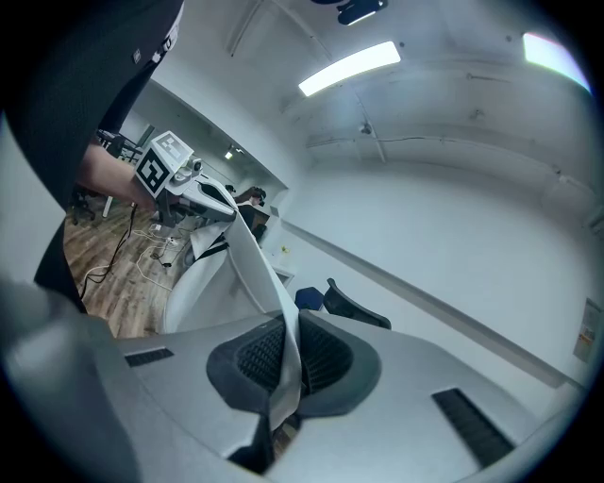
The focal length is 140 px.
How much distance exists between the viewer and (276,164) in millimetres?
2696

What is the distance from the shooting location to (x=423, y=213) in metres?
1.390

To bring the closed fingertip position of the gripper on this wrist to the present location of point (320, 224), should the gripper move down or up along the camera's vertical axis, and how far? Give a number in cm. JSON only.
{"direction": "up", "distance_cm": 30.6}

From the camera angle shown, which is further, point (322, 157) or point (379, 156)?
point (322, 157)

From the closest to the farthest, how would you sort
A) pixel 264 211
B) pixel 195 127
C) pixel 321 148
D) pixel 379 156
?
pixel 379 156 → pixel 321 148 → pixel 264 211 → pixel 195 127

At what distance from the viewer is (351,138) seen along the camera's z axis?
79.56 inches

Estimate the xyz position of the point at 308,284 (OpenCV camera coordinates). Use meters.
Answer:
(0.075, 0.693, 2.178)

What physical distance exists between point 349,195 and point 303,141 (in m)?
1.753

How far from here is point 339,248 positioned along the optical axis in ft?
6.838

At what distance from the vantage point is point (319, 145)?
259.1 cm

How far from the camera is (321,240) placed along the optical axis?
229.4cm

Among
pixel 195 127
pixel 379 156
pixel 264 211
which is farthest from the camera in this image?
pixel 195 127

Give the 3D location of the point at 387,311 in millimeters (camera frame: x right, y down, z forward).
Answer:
(948, 808, 1376)

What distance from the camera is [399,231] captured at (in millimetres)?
1519

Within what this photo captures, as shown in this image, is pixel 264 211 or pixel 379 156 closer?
pixel 379 156

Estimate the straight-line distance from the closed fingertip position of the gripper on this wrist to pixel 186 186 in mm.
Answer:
259

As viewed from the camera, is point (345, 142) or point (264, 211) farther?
point (264, 211)

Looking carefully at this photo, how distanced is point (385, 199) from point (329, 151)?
1.652 m

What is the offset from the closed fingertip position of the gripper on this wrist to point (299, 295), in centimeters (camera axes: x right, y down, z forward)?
(-4.8, 77.2, 192.9)

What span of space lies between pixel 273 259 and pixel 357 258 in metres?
1.384

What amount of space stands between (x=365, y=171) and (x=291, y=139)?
66.11 inches

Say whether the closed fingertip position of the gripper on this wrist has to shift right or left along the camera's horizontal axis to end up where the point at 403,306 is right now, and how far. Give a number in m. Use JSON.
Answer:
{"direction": "right", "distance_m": 1.099}

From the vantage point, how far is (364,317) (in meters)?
0.451

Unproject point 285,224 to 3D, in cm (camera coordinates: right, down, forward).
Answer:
(-39.3, -35.7, 310.5)

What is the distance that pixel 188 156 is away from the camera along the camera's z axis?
18.7cm

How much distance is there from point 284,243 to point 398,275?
2108 millimetres

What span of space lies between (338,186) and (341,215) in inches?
25.22
